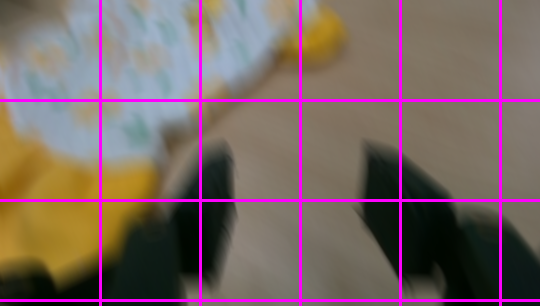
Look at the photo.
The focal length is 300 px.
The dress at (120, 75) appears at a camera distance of 21 centimetres.
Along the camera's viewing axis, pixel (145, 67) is 22 centimetres out.
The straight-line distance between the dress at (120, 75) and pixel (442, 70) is 24 centimetres.
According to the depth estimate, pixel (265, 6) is 25 centimetres from the camera.
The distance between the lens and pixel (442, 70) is 22 centimetres.
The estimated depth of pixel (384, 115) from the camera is 19 centimetres.
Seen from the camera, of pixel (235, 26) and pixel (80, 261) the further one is pixel (235, 26).
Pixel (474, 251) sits 6 centimetres from the camera.
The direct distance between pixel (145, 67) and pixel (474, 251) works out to 22 centimetres.
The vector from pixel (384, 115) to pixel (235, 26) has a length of 14 centimetres.
